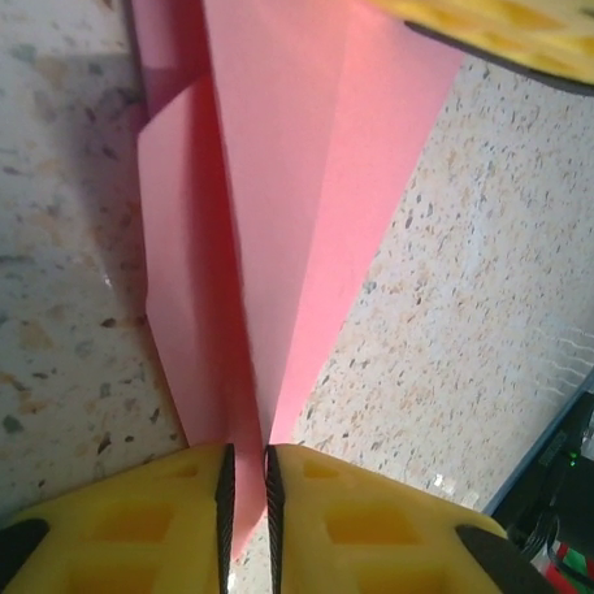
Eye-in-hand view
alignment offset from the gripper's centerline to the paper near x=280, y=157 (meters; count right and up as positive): (0.004, 0.054)
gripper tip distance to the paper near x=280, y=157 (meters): 0.055
